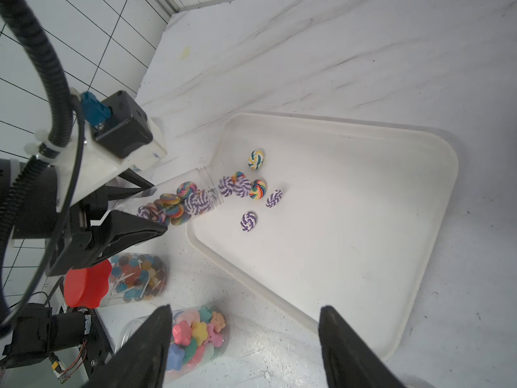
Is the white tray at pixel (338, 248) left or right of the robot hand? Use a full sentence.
The white tray at pixel (338, 248) is positioned to the gripper's right.

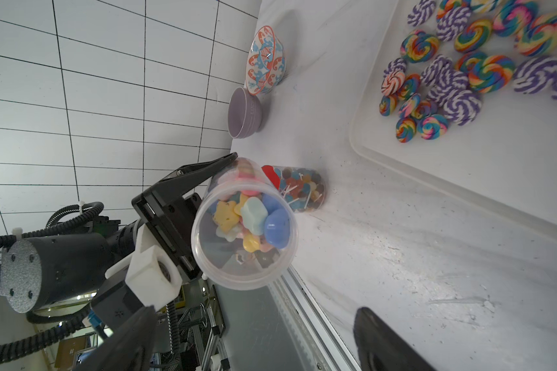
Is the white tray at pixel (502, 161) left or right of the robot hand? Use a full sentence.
The white tray at pixel (502, 161) is positioned to the gripper's right.

